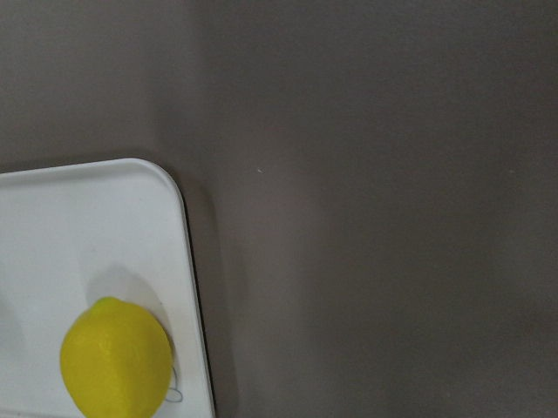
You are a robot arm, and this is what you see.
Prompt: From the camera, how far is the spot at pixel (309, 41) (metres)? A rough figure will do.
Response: 0.23 metres.

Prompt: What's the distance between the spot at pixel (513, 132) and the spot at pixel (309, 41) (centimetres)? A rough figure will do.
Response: 12 centimetres.

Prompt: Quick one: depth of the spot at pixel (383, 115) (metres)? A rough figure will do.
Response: 0.23 metres.

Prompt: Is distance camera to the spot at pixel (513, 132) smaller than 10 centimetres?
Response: No.

